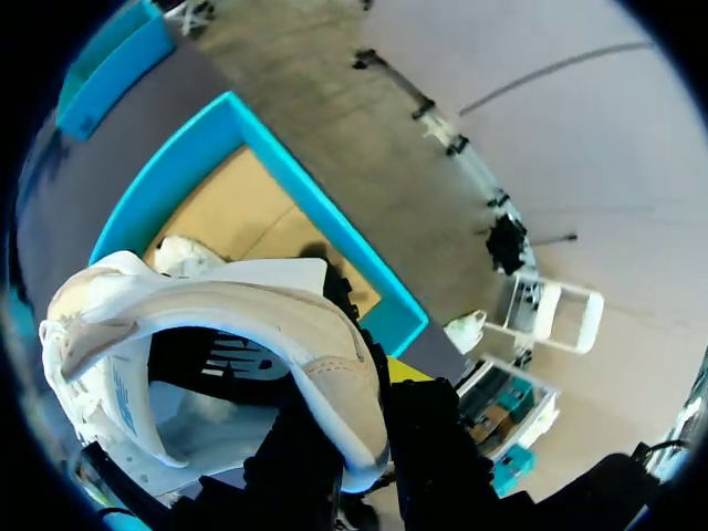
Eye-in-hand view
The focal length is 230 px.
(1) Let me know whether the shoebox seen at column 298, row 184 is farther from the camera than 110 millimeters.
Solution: yes
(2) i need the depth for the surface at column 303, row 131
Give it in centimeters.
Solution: 100.3 centimeters
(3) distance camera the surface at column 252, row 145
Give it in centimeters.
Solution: 26.0 centimeters
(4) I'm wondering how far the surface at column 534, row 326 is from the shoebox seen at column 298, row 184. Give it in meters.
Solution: 1.611 meters
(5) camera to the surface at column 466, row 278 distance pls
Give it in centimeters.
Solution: 143.0 centimeters
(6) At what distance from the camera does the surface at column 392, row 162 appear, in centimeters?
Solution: 117.1 centimeters
